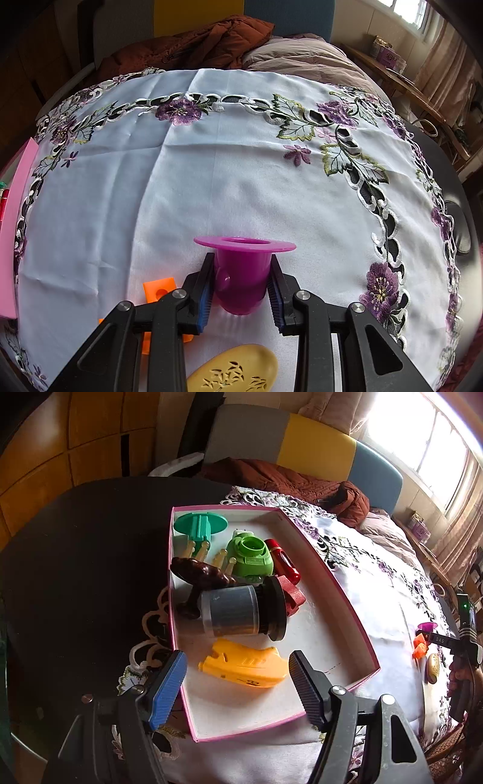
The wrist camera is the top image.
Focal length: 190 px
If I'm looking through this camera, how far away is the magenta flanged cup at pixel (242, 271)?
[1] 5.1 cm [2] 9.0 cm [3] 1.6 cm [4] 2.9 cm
2
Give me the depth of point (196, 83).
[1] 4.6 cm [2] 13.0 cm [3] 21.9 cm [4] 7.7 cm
3
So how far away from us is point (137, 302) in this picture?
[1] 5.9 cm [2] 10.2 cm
2
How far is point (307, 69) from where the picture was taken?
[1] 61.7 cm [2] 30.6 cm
2
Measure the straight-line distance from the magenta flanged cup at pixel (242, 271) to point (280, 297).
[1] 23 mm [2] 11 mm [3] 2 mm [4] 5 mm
1
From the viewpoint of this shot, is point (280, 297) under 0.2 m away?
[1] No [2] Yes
2
